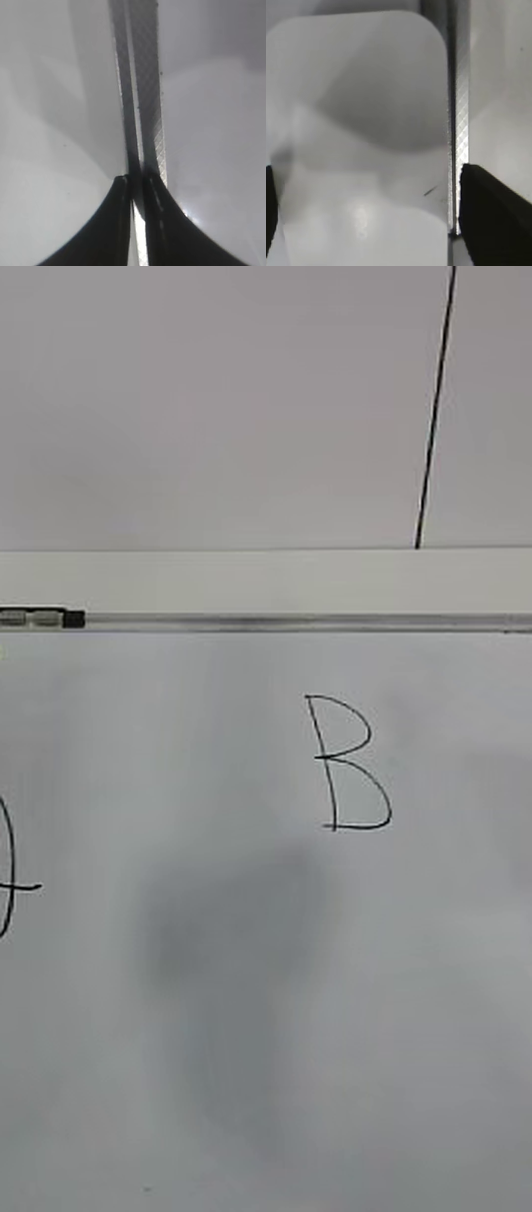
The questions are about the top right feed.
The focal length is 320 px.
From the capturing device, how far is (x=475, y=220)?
0.357 ft

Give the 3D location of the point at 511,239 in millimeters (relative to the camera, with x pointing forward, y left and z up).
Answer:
(86, -28, -27)

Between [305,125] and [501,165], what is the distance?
98 millimetres

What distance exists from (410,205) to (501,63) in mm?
71

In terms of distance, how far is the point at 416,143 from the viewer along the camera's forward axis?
0.107 metres

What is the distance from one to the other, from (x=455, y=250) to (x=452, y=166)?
41mm

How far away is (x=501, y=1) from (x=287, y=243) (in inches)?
4.91

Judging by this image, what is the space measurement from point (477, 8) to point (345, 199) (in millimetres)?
90

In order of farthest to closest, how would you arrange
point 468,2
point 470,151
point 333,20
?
point 470,151 > point 468,2 > point 333,20

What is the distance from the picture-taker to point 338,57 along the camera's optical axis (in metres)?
0.098

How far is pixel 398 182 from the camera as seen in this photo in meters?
0.111

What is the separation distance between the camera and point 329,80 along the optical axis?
0.100 meters

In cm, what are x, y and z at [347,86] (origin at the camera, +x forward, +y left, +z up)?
(10.0, 1.6, 1.5)

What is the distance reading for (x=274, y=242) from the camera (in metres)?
0.160

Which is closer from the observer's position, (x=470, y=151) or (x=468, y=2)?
(x=468, y=2)

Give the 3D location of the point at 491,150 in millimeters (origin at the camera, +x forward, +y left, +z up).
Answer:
(155, -43, -8)

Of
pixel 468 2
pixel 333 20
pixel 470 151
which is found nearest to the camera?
pixel 333 20

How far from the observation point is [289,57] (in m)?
0.099

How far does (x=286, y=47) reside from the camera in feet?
0.321

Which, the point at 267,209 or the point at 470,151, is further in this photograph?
the point at 470,151

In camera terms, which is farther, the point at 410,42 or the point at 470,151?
the point at 470,151

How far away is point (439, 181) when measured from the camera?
11.1cm
